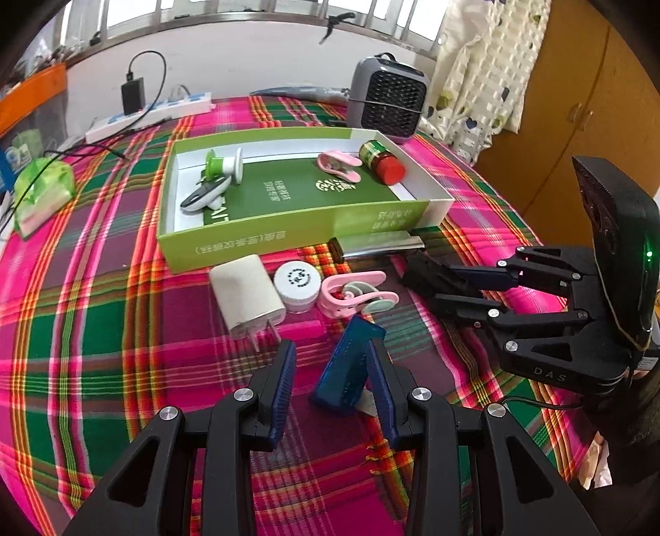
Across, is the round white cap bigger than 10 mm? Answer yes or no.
yes
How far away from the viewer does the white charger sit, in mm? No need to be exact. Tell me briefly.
Looks like 129 mm.
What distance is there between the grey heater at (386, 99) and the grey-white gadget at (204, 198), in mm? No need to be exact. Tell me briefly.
Around 279 mm, point to point.
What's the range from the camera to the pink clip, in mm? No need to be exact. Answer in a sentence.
I'd estimate 239 mm.
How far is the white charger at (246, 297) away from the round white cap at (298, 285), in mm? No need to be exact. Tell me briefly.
About 30 mm.
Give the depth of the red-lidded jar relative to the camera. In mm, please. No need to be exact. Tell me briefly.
Somewhere near 240 mm.
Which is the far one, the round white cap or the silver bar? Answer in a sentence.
That would be the silver bar.
